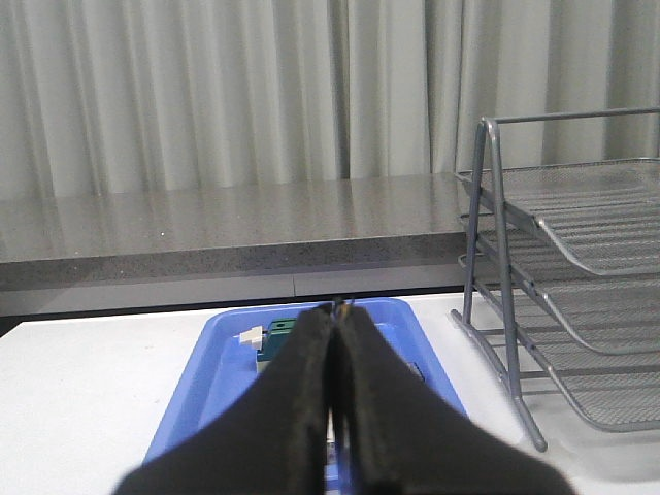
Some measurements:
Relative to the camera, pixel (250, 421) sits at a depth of 0.07 meters.
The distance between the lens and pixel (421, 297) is 0.75 meters.
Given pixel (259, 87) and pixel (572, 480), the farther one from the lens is pixel (259, 87).
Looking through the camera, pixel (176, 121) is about 1.27 meters away.
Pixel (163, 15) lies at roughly 1.21 meters from the camera.
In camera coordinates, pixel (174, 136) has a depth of 1.27 meters.
